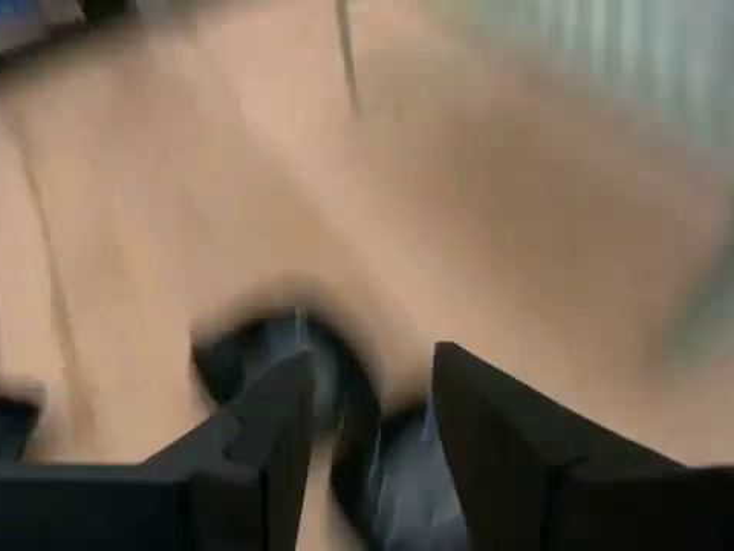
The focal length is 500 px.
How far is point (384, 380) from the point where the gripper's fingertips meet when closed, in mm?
165

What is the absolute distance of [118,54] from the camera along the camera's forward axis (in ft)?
1.762

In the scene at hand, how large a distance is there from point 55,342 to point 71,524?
33.5cm

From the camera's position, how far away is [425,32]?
478mm

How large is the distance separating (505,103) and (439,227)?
13.7 centimetres

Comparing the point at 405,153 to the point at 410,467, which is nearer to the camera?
the point at 410,467

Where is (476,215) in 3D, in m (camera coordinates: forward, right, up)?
(0.334, 0.071, 0.040)

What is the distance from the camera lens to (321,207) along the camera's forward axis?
0.354 m

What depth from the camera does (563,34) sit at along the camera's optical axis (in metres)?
0.445

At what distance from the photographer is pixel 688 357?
10.33 inches

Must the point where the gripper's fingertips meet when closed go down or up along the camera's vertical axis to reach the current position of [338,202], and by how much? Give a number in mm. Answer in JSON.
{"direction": "up", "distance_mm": 71}

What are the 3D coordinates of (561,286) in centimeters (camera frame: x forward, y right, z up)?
(29.5, 11.2, -0.7)

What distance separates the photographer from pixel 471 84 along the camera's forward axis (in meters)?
0.416

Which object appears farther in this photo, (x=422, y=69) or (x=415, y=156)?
(x=422, y=69)

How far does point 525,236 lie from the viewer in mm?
319

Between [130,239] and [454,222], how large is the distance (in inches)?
9.39

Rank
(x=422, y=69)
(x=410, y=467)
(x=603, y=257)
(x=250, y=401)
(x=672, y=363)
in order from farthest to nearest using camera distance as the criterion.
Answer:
1. (x=422, y=69)
2. (x=603, y=257)
3. (x=672, y=363)
4. (x=410, y=467)
5. (x=250, y=401)

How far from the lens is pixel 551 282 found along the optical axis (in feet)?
0.976

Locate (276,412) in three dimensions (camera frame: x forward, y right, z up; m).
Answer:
(0.070, -0.013, -0.020)

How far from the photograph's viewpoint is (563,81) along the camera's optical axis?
0.406 metres

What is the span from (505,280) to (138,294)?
0.789 feet

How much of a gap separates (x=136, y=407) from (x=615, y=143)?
0.360 meters

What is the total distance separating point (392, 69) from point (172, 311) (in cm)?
29.0

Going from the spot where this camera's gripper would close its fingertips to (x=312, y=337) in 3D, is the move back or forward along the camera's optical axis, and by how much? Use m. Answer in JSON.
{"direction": "forward", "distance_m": 0.166}

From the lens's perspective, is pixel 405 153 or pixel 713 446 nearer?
pixel 713 446

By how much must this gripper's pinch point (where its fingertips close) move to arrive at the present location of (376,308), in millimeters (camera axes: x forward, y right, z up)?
(191, 5, -1)

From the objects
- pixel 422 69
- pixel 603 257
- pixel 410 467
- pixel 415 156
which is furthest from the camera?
pixel 422 69
